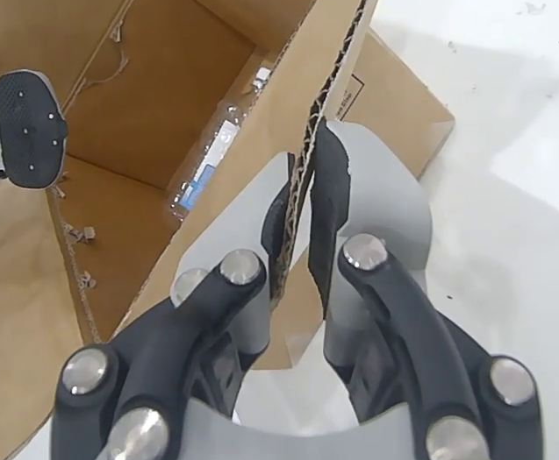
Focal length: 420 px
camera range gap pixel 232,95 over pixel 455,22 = 147 millimetres
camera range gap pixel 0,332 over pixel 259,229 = 157 millimetres
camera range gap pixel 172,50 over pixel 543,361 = 173 millimetres
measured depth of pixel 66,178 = 368 millimetres
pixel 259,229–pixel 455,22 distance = 315 millimetres
